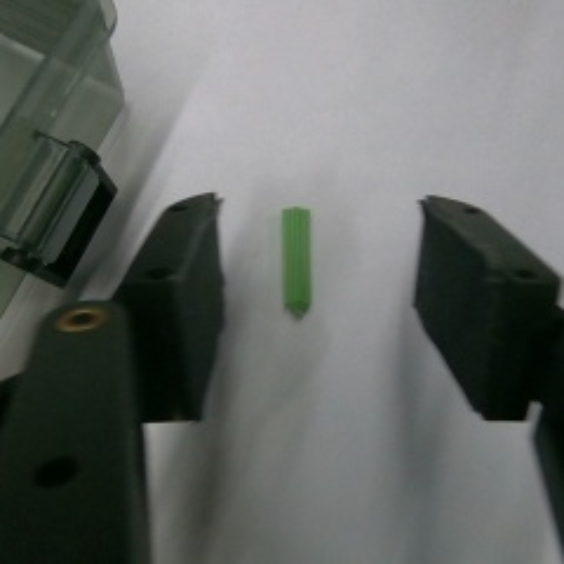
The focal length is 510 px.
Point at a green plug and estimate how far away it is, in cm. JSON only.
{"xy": [297, 259], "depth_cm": 12.5}
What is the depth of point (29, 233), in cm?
9.2
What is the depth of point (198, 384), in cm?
8.9
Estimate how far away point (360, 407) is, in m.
0.125
